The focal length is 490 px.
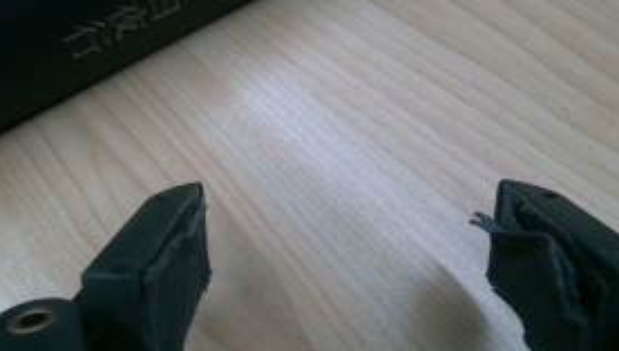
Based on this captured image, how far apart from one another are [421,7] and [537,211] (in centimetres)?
10.1

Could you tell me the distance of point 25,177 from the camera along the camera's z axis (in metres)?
0.122

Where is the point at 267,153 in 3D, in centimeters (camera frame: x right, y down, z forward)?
(-1.1, -0.6, 12.9)

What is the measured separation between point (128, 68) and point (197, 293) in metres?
0.084

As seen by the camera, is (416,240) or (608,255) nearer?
(608,255)

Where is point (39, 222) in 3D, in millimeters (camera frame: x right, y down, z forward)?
(-65, 11, 117)

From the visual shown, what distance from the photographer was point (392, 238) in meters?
0.118

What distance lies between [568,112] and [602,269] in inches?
3.51

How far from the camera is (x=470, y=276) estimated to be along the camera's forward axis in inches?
4.48

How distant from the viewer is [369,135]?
13.3 centimetres

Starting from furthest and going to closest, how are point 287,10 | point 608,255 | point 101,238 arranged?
1. point 287,10
2. point 101,238
3. point 608,255

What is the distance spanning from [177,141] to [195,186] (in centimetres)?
4.3

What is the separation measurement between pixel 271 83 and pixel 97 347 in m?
0.094

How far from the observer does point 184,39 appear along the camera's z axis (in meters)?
0.148

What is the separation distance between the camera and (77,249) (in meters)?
0.114

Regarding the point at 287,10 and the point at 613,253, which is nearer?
the point at 613,253

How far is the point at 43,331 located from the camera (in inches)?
2.26

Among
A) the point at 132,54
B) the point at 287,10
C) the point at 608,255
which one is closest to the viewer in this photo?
the point at 608,255

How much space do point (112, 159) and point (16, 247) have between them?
30 mm

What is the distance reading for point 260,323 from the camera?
0.107 m

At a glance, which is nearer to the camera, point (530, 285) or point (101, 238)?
point (530, 285)

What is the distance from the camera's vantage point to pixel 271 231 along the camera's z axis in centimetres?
11.8

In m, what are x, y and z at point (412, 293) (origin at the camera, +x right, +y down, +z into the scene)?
(0.024, 0.027, 0.111)
